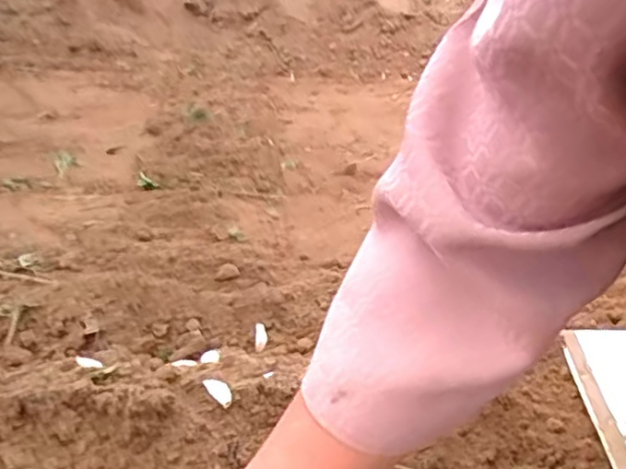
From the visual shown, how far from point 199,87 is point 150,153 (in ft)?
0.797

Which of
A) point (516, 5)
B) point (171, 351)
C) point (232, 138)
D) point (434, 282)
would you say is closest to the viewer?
point (516, 5)

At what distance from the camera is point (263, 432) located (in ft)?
1.616

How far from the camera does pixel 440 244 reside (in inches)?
10.38

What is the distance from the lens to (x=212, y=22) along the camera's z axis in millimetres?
1326

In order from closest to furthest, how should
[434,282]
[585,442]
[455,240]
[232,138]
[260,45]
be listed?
1. [455,240]
2. [434,282]
3. [585,442]
4. [232,138]
5. [260,45]

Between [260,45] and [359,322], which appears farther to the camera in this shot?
[260,45]

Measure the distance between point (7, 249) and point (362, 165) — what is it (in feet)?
1.395

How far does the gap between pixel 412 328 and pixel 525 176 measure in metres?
0.092

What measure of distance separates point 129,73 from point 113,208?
0.478m

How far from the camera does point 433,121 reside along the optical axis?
27.7 cm

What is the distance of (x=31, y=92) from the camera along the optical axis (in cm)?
107.5

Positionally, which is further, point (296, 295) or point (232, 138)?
point (232, 138)

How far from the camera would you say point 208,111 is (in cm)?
100.5

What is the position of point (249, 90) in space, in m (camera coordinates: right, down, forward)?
(-0.102, -0.238, 1.148)

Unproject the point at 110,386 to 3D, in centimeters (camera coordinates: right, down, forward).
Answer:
(-14.3, 10.9, 50.6)

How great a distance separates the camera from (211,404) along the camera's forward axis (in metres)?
0.505

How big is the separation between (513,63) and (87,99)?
3.232 feet

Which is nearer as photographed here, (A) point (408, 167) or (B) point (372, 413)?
(A) point (408, 167)

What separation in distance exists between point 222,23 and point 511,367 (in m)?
1.171

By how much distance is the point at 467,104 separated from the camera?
0.277 meters

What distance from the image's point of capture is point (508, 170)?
9.70 inches

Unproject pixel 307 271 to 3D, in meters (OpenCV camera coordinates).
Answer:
(-0.004, 0.036, 0.665)
